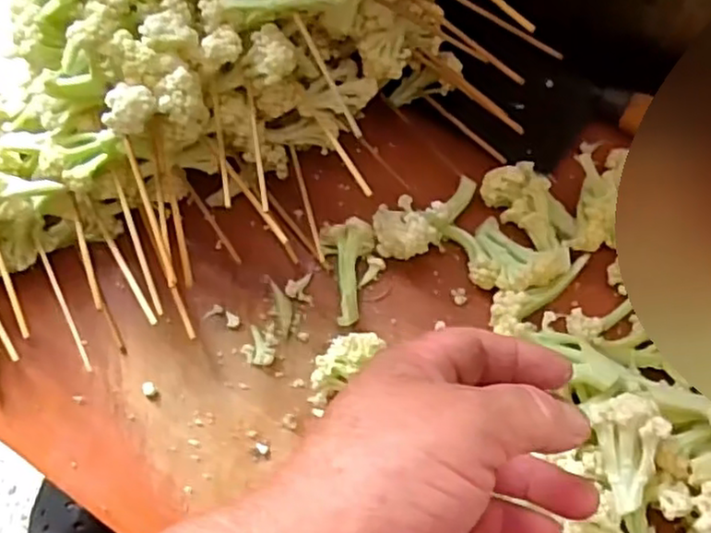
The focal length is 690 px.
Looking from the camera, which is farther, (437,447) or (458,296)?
(458,296)

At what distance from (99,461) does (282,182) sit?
206mm

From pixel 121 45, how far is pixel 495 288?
25.1 centimetres

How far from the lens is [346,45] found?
449 mm

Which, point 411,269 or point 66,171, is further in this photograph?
point 411,269

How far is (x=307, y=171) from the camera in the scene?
47.1 cm

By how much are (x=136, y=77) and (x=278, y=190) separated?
12.7cm

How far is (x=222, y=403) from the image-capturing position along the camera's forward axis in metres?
0.414

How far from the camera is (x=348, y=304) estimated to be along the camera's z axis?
16.56 inches

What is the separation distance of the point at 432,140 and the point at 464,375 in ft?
0.760

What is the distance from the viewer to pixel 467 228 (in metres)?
0.449

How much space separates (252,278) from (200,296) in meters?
0.035

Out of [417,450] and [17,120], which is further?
[17,120]

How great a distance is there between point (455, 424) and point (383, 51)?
278mm

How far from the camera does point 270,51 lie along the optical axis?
37.1 centimetres

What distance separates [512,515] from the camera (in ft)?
0.882

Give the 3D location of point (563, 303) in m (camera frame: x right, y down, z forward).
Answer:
(0.128, 0.023, 0.425)

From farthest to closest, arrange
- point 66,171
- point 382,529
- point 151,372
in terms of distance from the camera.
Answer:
point 151,372 → point 66,171 → point 382,529

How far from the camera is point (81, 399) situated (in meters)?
0.425

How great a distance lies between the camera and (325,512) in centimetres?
19.5

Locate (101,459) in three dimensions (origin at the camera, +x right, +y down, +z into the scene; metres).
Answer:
(-0.149, 0.113, 0.403)

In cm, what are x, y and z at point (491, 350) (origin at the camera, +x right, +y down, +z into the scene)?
(5.4, 3.4, 27.8)

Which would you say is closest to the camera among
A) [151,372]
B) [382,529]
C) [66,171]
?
[382,529]
